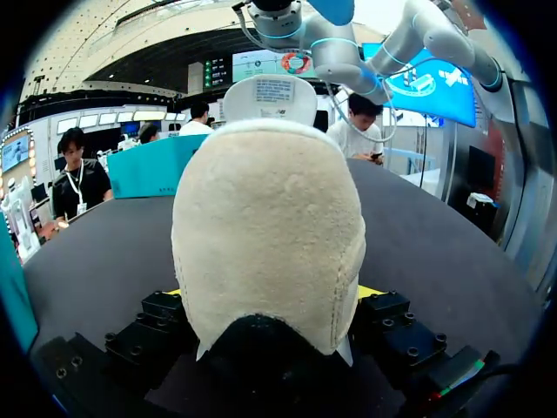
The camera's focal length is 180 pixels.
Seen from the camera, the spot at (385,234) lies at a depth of 0.215 m.
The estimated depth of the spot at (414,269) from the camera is 0.148 m.
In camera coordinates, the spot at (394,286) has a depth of 0.133 m.
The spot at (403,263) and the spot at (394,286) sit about 0.042 m from each other.
